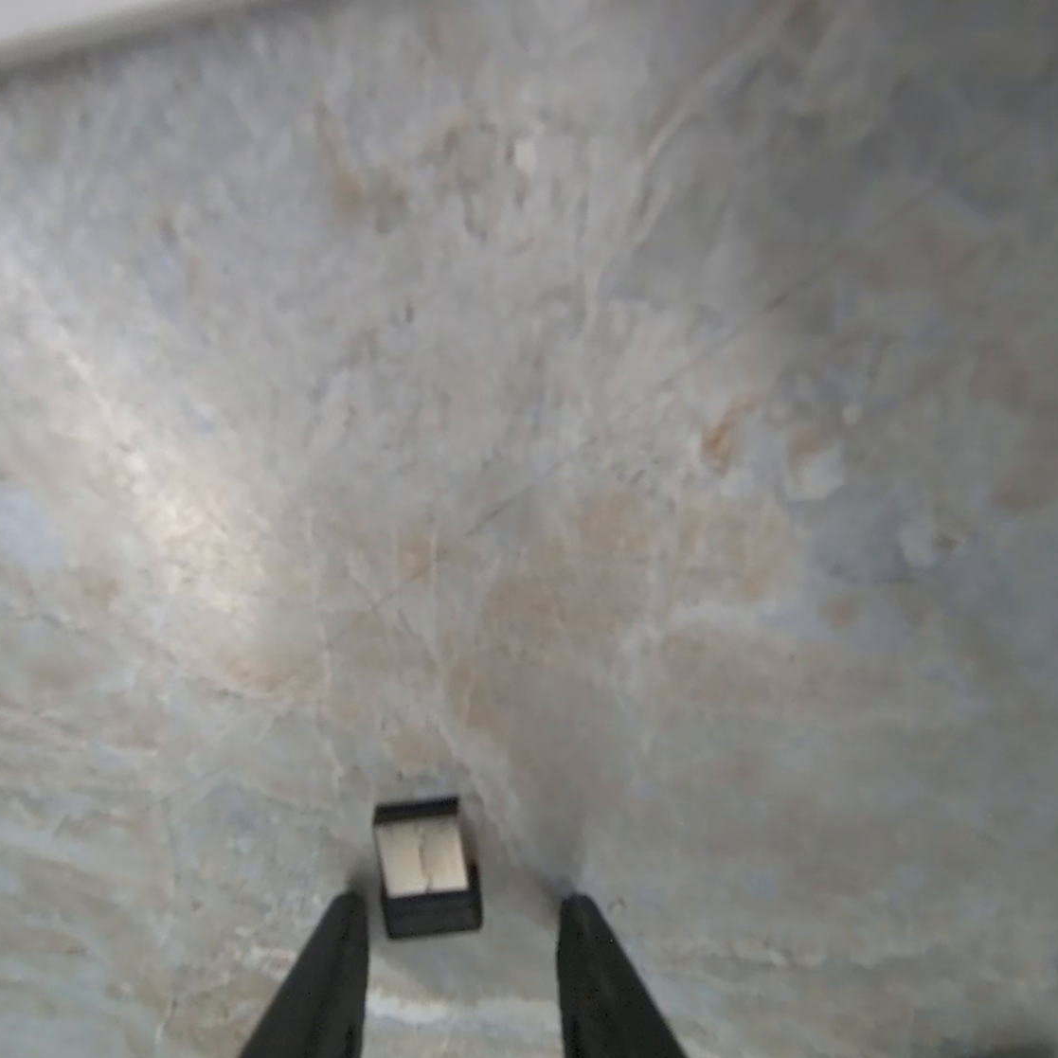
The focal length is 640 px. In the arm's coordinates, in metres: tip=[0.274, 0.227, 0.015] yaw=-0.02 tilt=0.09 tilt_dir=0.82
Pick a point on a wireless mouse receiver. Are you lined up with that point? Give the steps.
Wireless mouse receiver: pixel (425, 868)
Spot straight below the gripper: (473, 931)
Offset right in the picture ≈ -0.007 m
Offset up in the picture ≈ 0.012 m
Picture right, in the arm's axes = (cos(yaw), sin(yaw)) = (cos(-0.02), sin(-0.02)) = (1.000, -0.020)
Picture up, in the arm's axes = (-sin(yaw), cos(yaw)) = (0.020, 1.000)
Move = offset right × picture right + offset up × picture up = -0.007 × (1.000, -0.020) + 0.012 × (0.020, 1.000) = (-0.007, 0.012) m
Goal = tip + move = (0.274, 0.227) + (-0.007, 0.012) = (0.267, 0.239) m
Length of the move = √((-0.007)² + 0.012²) = 0.014 m
Lined up (within 0.02 m)? 0.014 < 0.02, so yes
